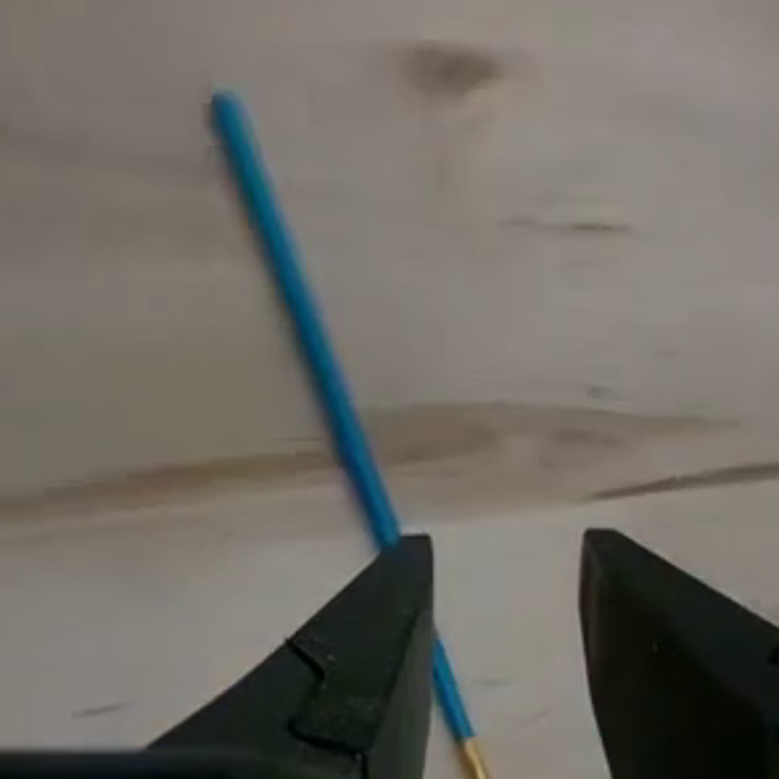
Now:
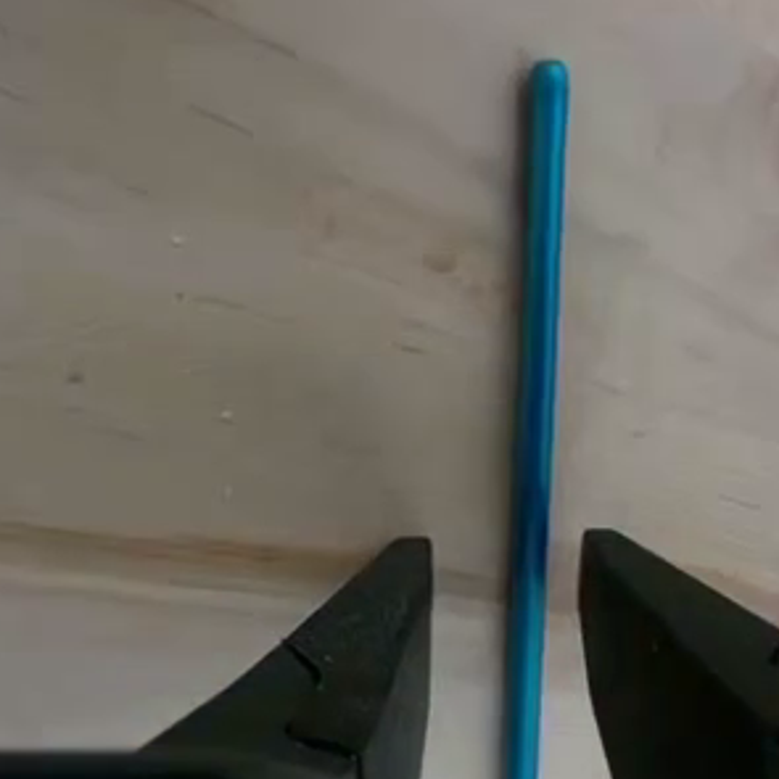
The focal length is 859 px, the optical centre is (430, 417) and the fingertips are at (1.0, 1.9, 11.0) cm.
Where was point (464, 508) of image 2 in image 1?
[289, 399]
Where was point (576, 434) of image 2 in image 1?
[341, 322]
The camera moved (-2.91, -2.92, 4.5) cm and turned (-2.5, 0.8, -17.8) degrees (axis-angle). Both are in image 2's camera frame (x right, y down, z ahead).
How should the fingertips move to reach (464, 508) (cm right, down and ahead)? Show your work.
Same point in image 1: (289, 399)
Lens distortion: small
Corrected for the turn = (289, 399) rotated by (2.5, -0.8, 17.8) degrees = (295, 318)
Parallax in y = 318 - 508 = -190 px
Pixels from centre = 318 - 417 = -99 px
Depth = (focal length × move down - pixels from centre × move ahead) / parallax = (859 × (-2.92) - (-99) × 4.5) / (-190) = (-2508.28 - (-445.5)) / (-190) = -2062.78 / (-190) = 10.9 cm
Right of the camera = (x - centre x) × depth / focal length = (464 - 430) × 10.9 / 859 = 0.4 cm
Down from the camera = (y - centre y) × depth / focal length = (508 - 417) × 10.9 / 859 = 1.2 cm
Offset = (right, down, depth) - fingertips = (0.4, 1.2, 10.9) - (1.0, 1.9, 11.0) = (-0.6, -0.7, -0.1) cm
Would closing now pinch that exact spot? yes
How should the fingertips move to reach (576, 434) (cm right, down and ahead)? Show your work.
Same point in image 1: (341, 322)
Lens distortion: small
Corrected for the turn = (341, 322) rotated by (2.5, -0.8, 17.8) degrees = (368, 260)
Parallax in x = 368 - 576 = -208 px
Pixels from centre = 368 - 430 = -62 px
Depth = (focal length × move right - pixels from centre × move ahead) / parallax = (859 × (-2.91) - (-62) × 4.5) / (-208) = (-2499.69 - (-279)) / (-208) = -2220.69 / (-208) = 10.7 cm
Right of the camera = (x - centre x) × depth / focal length = (576 - 430) × 10.7 / 859 = 1.8 cm
Down from the camera = (y - centre y) × depth / focal length = (434 - 417) × 10.7 / 859 = 0.2 cm
Offset = (right, down, depth) - fingertips = (1.8, 0.2, 10.7) - (1.0, 1.9, 11.0) = (0.8, -1.7, -0.3) cm
Would closing now pinch that exact spot? maybe
